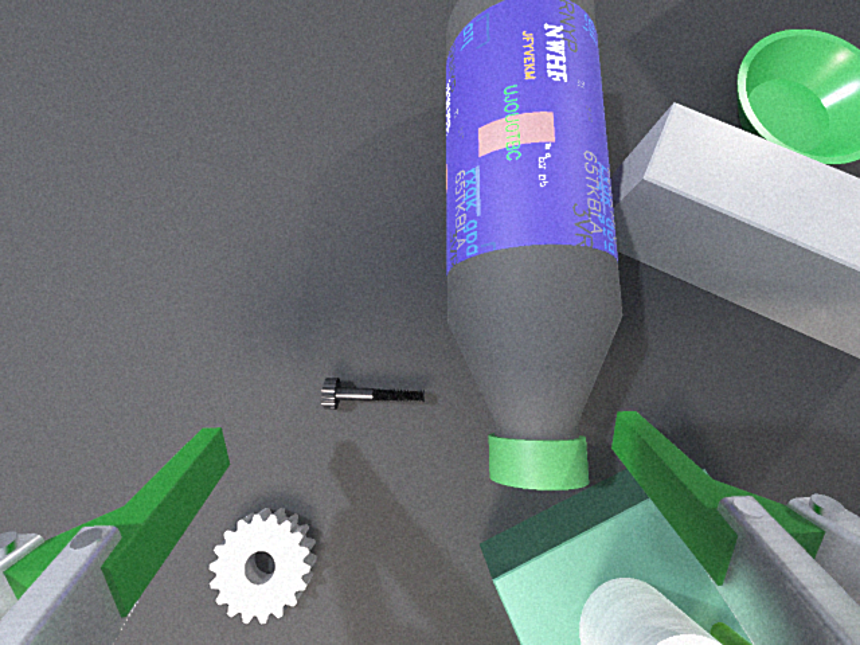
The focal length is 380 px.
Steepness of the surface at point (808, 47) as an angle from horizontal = 53 degrees
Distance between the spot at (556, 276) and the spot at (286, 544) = 0.127 meters
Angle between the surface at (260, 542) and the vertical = 90 degrees
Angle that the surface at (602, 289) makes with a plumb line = 60 degrees
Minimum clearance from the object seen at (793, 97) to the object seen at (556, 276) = 0.070 meters
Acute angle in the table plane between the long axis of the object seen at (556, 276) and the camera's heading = 5 degrees
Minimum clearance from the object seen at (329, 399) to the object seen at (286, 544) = 0.039 meters
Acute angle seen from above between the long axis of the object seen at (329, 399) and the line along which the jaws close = 4 degrees
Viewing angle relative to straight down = 11 degrees
